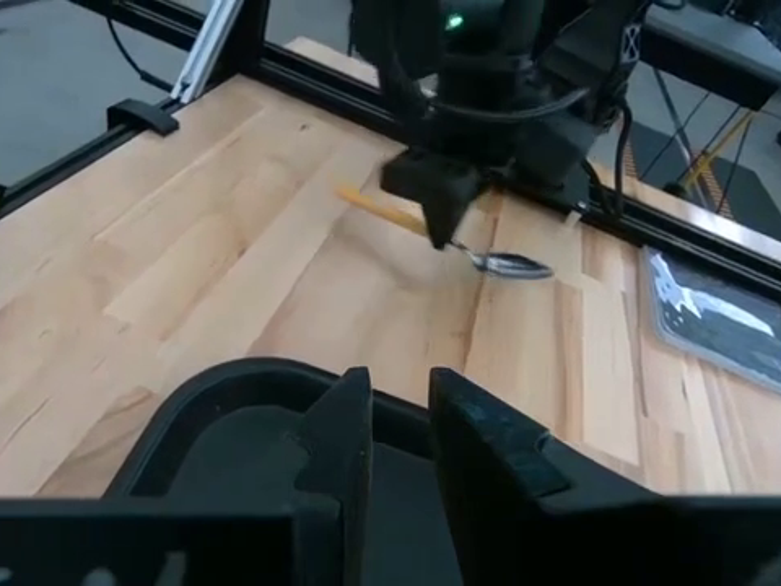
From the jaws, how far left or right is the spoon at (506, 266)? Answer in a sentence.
The left-right offset of the spoon at (506, 266) with respect to the end effector is 5.0 in right.
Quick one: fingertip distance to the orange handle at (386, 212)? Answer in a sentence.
Right now, the orange handle at (386, 212) is 15.2 in from the gripper tips.
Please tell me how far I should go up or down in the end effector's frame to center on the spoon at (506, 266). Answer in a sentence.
The gripper's vertical error to the spoon at (506, 266), expressed in its own frame, is 3.5 in down.
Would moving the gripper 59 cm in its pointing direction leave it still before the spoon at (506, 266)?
Nope.
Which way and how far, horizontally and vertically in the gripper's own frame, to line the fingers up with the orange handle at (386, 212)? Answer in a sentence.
The sideways and vertical offset from the gripper's axis to the orange handle at (386, 212) is 0.6 in right and 1.7 in down.
